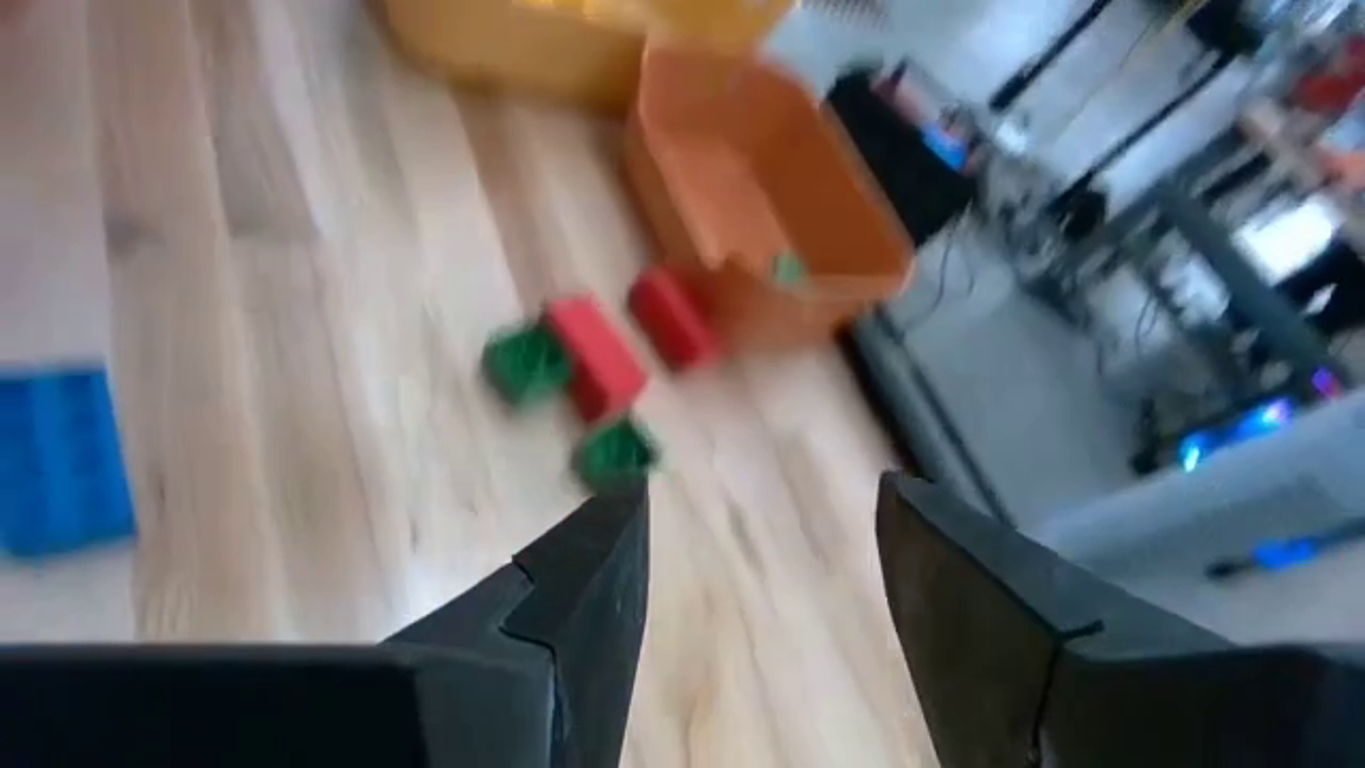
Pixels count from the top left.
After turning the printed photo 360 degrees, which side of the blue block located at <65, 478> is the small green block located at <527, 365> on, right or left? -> Right.
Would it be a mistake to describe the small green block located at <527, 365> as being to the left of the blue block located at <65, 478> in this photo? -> Yes.
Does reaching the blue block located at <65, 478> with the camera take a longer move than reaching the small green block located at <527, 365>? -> No.
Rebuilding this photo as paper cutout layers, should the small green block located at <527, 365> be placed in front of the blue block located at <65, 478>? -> No.
